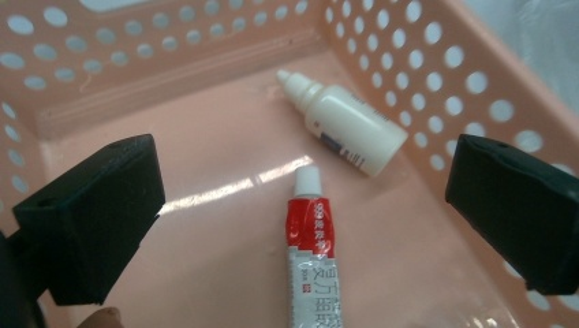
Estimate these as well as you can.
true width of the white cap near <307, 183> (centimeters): 1.3
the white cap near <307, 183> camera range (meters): 0.151
